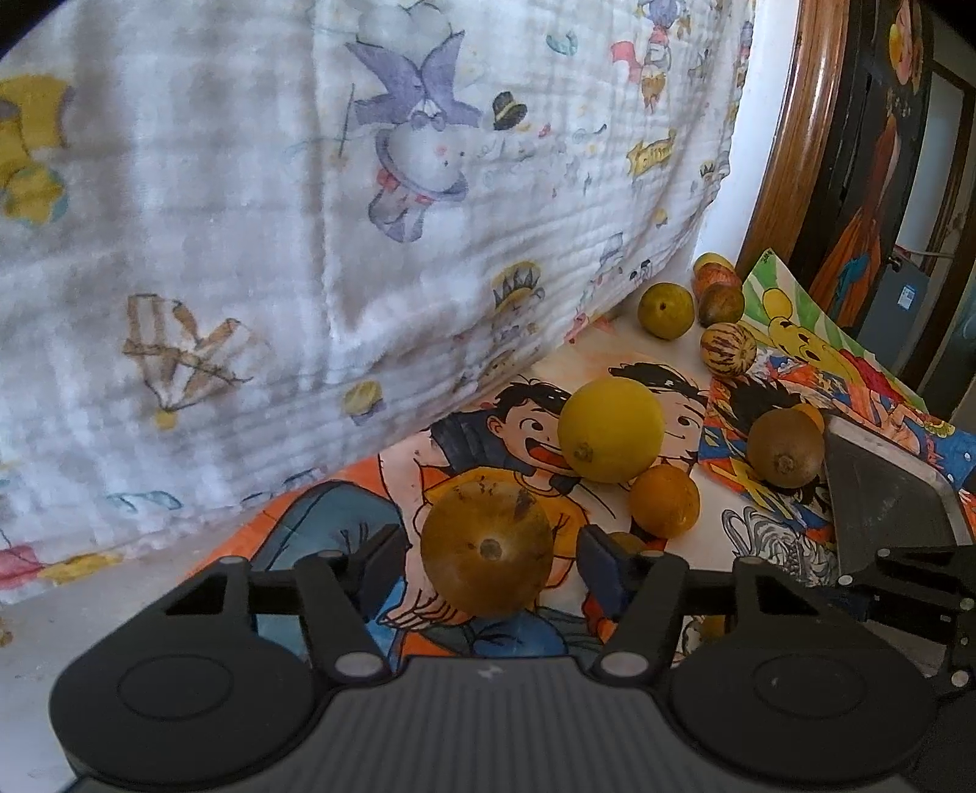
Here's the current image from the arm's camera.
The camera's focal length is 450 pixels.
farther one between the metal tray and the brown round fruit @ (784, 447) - The metal tray
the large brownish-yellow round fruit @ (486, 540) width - 4.7 cm
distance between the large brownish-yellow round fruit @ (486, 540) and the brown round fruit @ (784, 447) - 21.0 cm
